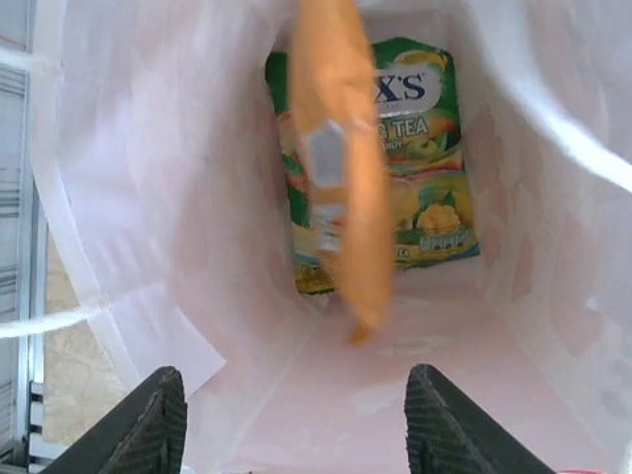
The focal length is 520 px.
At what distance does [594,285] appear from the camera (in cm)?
18.8

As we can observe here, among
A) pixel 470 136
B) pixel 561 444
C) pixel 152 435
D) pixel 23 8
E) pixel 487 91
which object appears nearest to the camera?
pixel 152 435

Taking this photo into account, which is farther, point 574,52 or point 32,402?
point 32,402

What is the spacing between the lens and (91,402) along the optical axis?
0.438 meters

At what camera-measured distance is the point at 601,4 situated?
0.486 ft

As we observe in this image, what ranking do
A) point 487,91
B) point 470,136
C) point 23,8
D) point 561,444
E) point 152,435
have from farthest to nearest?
point 23,8
point 470,136
point 487,91
point 561,444
point 152,435

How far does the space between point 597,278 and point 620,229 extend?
2.6 centimetres

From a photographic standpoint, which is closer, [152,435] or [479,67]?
[152,435]

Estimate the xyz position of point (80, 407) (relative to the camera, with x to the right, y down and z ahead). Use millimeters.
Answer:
(-205, 148, 440)

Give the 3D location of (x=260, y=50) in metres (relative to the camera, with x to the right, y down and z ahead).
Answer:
(-0.036, -0.120, 0.324)

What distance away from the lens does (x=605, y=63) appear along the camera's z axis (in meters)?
0.155

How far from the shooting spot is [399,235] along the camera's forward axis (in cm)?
36.0

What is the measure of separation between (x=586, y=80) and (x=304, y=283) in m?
0.238

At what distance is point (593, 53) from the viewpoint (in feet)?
0.527

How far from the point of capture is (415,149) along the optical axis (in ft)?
1.161

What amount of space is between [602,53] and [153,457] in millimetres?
161

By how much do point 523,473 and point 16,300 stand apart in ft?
1.739

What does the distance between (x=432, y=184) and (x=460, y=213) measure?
0.028 meters

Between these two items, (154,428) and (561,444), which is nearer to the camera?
(154,428)

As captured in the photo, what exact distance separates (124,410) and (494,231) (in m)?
0.288

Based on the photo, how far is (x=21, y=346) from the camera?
471 mm

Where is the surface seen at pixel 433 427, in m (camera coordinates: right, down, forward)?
(0.018, 0.030, 0.083)

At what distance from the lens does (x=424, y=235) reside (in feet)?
1.186
